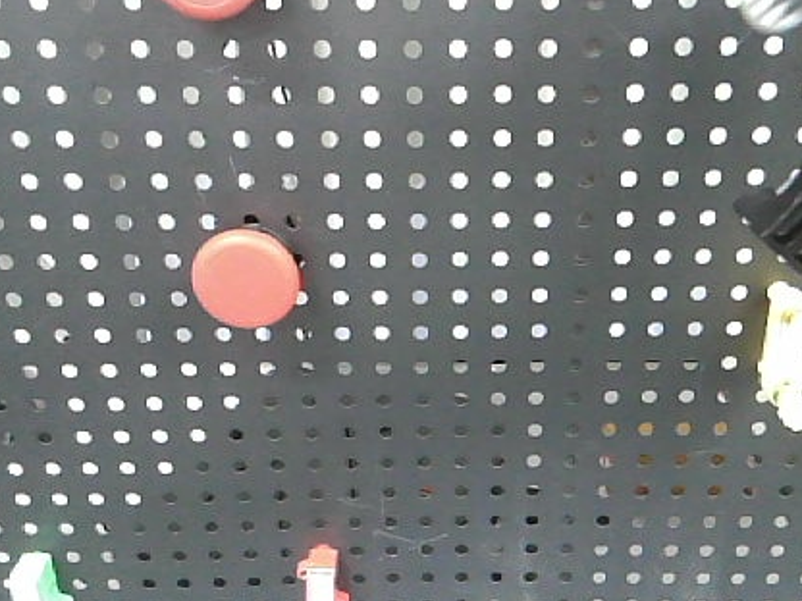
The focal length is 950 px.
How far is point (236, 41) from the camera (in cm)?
33.1
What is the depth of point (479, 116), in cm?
34.3
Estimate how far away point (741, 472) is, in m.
0.41
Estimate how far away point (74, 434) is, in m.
0.40
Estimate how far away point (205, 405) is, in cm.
39.4
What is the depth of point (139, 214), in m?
0.36
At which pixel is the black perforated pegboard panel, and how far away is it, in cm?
(398, 378), 39.2 cm
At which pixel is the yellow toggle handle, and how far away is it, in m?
(799, 330), 0.344 m
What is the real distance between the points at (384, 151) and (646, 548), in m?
0.21
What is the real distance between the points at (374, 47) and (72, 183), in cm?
12.5
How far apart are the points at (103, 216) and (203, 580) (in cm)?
17.4
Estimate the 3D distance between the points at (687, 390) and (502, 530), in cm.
10.5
